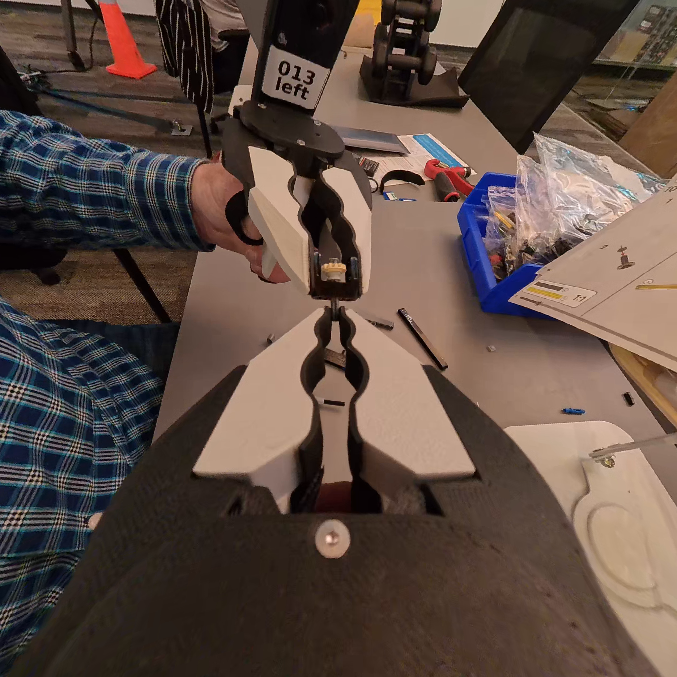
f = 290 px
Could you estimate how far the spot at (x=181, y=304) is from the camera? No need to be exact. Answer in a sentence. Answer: I'd estimate 1.23 m.
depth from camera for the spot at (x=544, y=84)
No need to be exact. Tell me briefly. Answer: About 0.83 m from the camera.
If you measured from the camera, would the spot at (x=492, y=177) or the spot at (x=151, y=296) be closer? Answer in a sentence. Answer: It looks like the spot at (x=492, y=177) is nearer.
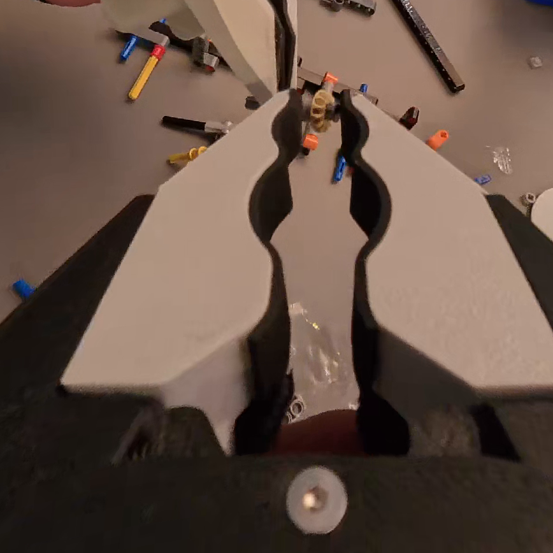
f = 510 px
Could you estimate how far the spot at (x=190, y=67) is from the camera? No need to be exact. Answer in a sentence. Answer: I'd estimate 0.30 m.
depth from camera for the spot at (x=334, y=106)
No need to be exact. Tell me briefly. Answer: About 0.14 m from the camera.
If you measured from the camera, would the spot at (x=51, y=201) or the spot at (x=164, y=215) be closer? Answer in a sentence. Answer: It looks like the spot at (x=164, y=215) is nearer.
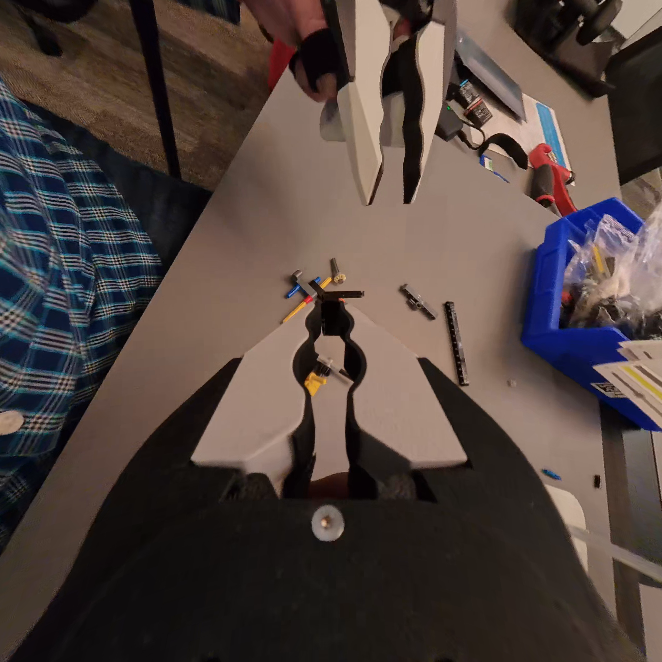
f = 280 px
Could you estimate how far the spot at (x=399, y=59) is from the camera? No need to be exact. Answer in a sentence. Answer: I'd estimate 0.18 m.
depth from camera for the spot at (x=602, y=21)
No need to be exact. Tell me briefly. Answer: About 0.63 m from the camera.
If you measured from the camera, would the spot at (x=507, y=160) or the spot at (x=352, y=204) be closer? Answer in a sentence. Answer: It looks like the spot at (x=352, y=204) is nearer.
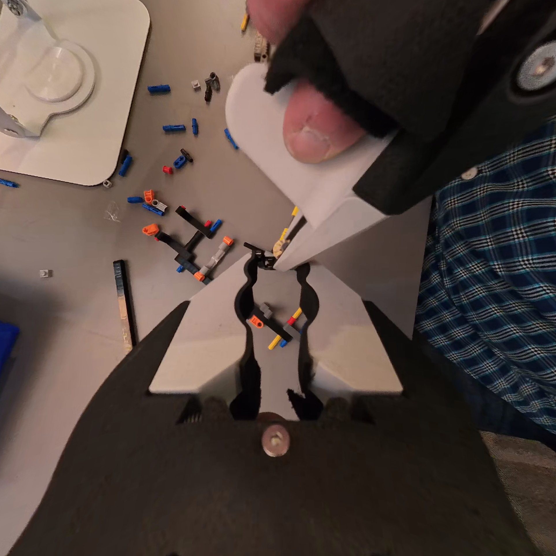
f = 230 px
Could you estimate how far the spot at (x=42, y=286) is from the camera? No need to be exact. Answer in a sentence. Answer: I'd estimate 0.25 m.
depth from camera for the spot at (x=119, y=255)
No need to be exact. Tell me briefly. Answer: About 0.26 m from the camera.
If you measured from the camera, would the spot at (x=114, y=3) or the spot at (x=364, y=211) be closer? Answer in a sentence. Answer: It looks like the spot at (x=364, y=211) is nearer.
